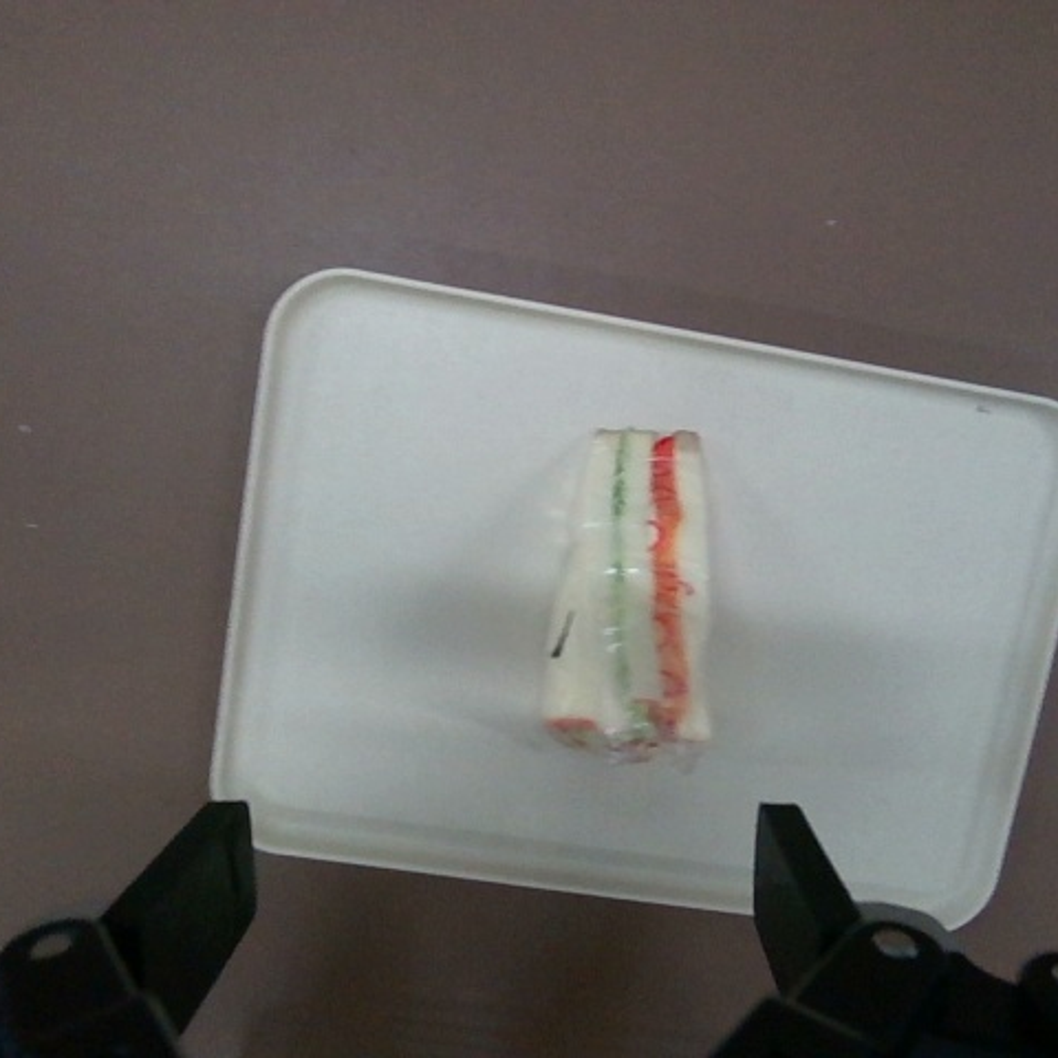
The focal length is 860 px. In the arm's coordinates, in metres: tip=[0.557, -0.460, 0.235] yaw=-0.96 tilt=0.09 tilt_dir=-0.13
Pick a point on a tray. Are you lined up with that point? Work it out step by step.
Tray: at (393, 395)
Going straight down, the gripper lands at: (516, 604)
Gap right in the image ≈ -0.053 m
Gap up in the image ≈ 0.095 m
Image right, in the arm's axes = (cos(yaw), sin(yaw)) = (cos(-0.96), sin(-0.96)) = (0.574, -0.819)
Image up, in the arm's axes = (-sin(yaw), cos(yaw)) = (0.819, 0.574)
Move = gap right * image right + gap up * image up = -0.053 * (0.574, -0.819) + 0.095 * (0.819, 0.574) = (0.047, 0.098) m
New position = tip + move = (0.557, -0.460) + (0.047, 0.098) = (0.604, -0.362) m
Length of the move = sqrt(0.047^2 + 0.098^2) = 0.109 m
Lined up (within 0.02 m)? 0.109 >= 0.02, so no
